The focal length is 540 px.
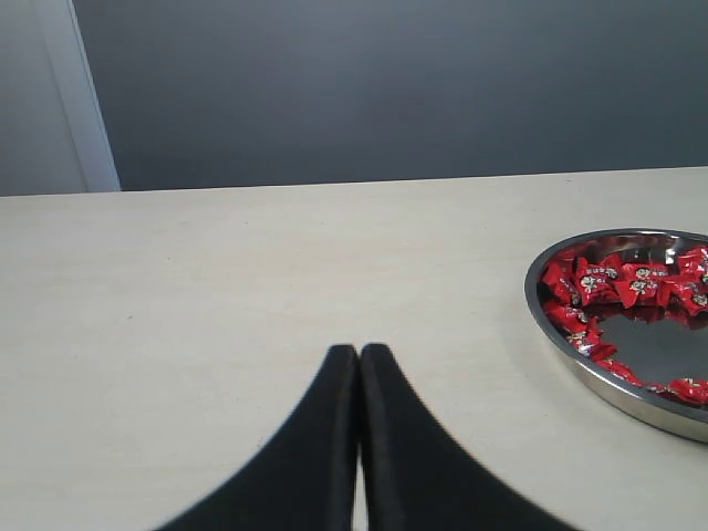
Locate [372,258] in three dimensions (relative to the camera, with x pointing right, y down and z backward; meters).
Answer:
(0.021, 0.018, -0.555)

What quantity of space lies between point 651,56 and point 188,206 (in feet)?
2.510

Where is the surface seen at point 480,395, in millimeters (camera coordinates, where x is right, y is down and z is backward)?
(91, 110, -388)

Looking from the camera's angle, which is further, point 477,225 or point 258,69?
point 258,69

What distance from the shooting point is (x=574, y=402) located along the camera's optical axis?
0.379 meters

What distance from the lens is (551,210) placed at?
0.644m

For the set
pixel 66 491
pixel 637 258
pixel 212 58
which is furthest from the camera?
pixel 212 58

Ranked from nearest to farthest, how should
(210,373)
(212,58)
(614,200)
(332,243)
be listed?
(210,373), (332,243), (614,200), (212,58)

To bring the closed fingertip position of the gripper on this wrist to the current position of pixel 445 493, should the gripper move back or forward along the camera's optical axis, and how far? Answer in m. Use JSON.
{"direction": "back", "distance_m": 0.055}

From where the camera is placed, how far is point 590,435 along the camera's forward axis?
353mm

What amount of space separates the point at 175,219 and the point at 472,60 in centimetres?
53.3

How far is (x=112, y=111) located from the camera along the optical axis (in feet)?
2.876

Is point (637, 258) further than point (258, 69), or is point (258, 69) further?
point (258, 69)

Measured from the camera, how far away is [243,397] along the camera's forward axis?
0.388 meters

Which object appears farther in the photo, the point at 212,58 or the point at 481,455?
the point at 212,58

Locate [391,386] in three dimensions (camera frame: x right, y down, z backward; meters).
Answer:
(0.007, 0.025, -0.095)

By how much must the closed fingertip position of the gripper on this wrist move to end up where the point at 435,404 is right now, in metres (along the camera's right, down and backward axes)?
(0.056, 0.081, -0.257)

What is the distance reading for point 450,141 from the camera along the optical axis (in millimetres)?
940

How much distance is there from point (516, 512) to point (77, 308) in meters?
0.498

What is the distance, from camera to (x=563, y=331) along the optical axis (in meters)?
0.425

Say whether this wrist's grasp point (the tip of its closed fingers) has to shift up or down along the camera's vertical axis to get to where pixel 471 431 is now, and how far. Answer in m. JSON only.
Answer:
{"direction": "down", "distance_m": 0.093}

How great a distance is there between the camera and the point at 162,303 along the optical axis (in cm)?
48.9

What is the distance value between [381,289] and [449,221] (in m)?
0.160

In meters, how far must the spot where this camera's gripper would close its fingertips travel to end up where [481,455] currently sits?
0.255

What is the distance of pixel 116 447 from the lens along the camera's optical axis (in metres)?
0.351

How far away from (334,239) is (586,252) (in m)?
0.251

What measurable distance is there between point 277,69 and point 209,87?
0.112 m
